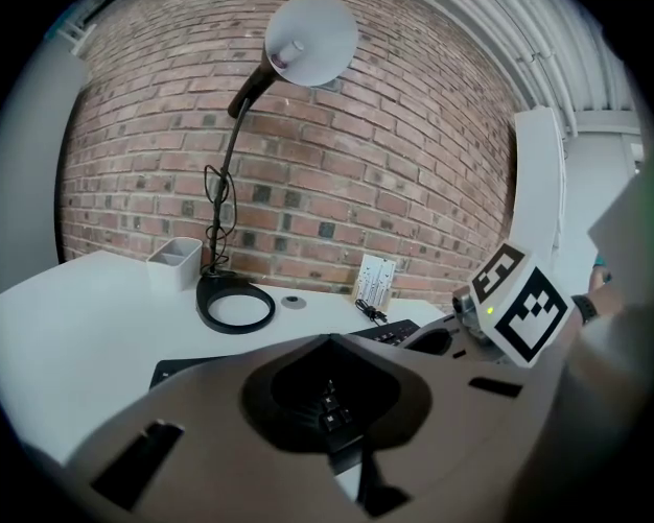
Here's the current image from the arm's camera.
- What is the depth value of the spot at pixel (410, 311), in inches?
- 17 inches
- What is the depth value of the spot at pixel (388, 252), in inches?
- 19 inches
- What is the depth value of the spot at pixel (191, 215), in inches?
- 13 inches
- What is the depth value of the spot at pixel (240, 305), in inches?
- 12 inches
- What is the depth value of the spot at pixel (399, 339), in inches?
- 10 inches
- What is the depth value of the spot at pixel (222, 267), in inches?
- 15 inches
